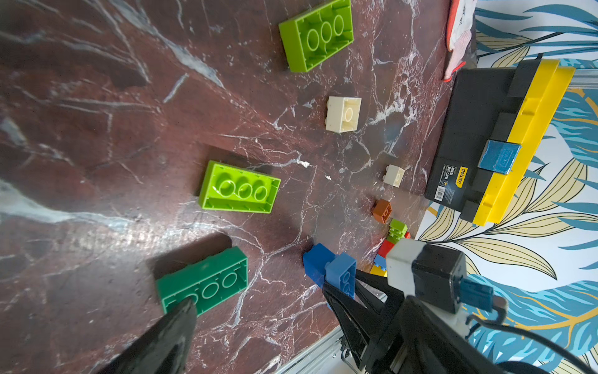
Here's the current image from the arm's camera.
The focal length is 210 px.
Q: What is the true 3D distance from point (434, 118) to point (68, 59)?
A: 59.1 cm.
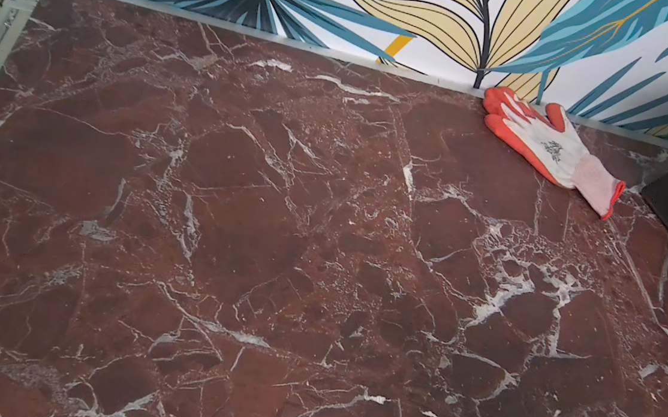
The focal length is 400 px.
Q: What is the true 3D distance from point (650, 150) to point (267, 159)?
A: 63.1 cm.
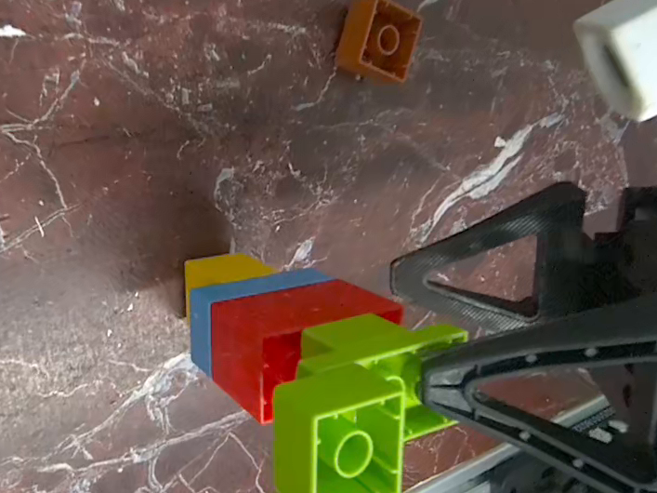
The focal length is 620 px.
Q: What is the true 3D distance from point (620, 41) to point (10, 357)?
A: 24.9 cm.
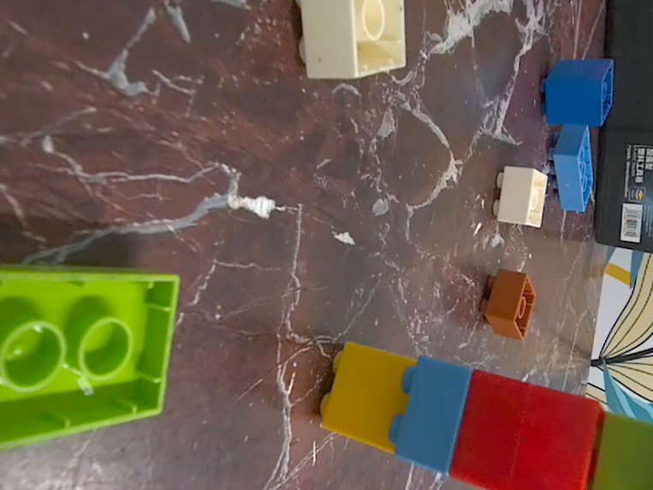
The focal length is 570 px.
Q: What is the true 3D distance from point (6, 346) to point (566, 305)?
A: 56.1 cm.
